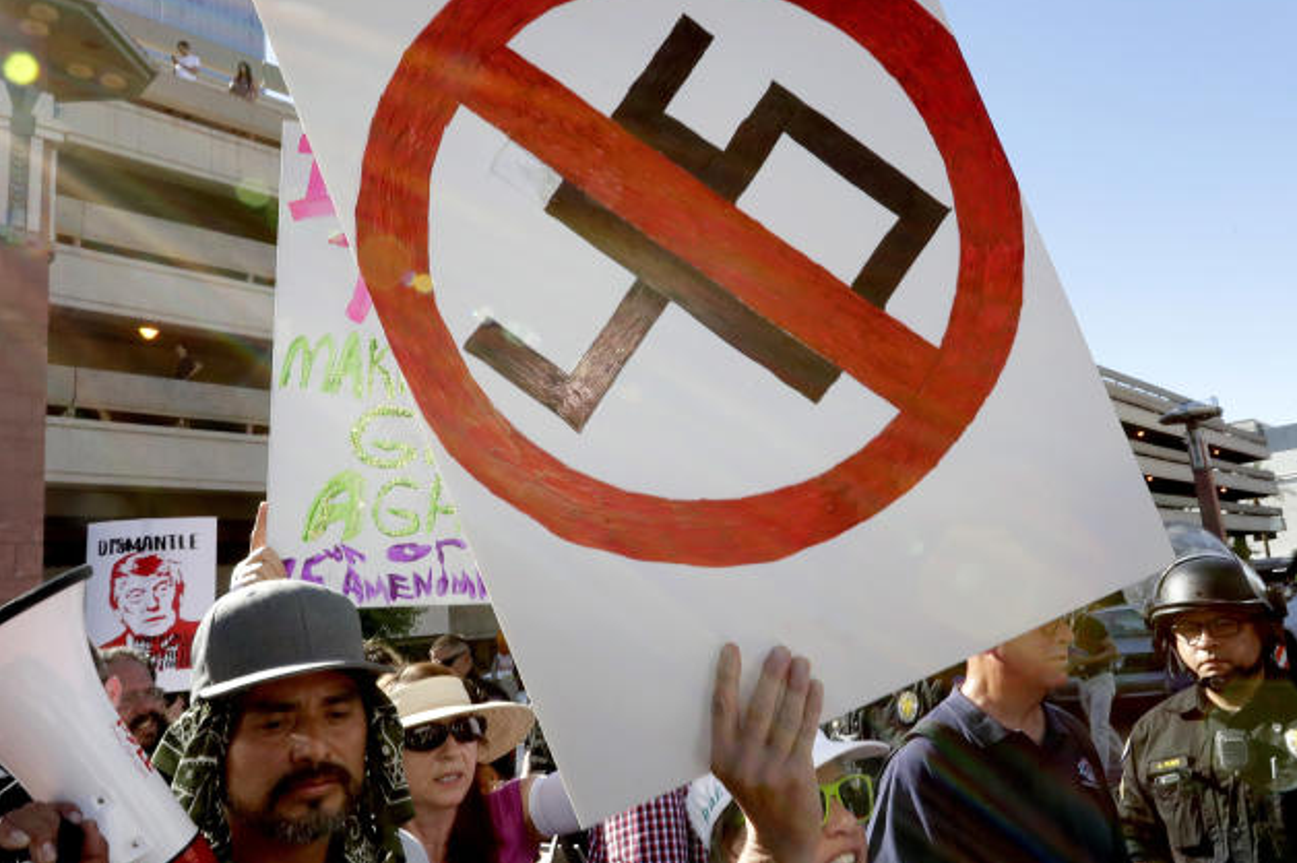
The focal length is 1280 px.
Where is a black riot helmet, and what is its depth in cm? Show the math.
Location: (1207, 591)
Endpoints: (1145, 605), (1264, 585)
Span in the image = √((1264 − 1145)² + (605 − 585)²) = 121 px
Real span ≈ 26.1 cm
Distance from the camera = focal length × real span ÷ span in the image = 1280 × 26.1 ÷ 121 = 276.1 cm
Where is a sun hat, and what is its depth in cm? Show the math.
Location: (277, 636)
Endpoints: (195, 651), (358, 624)
Span in the image = √((358 − 195)² + (651 − 624)²) = 165 px
Real span ≈ 21.6 cm
Distance from the camera = focal length × real span ÷ span in the image = 1280 × 21.6 ÷ 165 = 167.6 cm
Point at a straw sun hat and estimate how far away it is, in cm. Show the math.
Location: (459, 705)
Endpoints: (381, 684), (529, 731)
Span in the image = √((529 − 381)² + (731 − 684)²) = 155 px
Real span ≈ 32.1 cm
Distance from the camera = focal length × real span ÷ span in the image = 1280 × 32.1 ÷ 155 = 265.1 cm
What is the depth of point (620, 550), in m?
1.222
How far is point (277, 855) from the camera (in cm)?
158.9
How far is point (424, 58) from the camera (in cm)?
125.3
